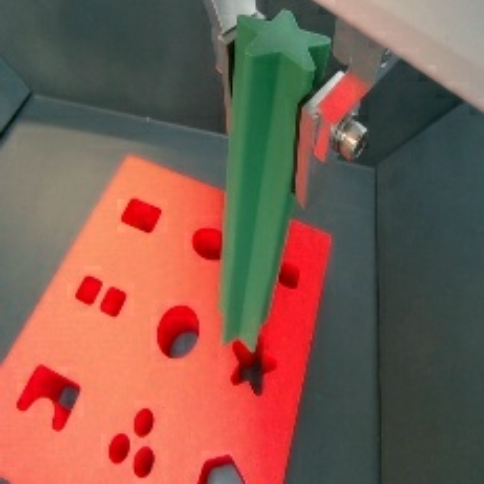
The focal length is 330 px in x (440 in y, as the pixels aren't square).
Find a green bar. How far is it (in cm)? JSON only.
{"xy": [277, 63], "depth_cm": 12.0}
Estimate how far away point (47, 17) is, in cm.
40.7
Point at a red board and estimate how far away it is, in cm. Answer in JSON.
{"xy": [122, 371], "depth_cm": 26.0}
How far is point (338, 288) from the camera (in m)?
0.356
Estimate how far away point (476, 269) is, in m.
0.282
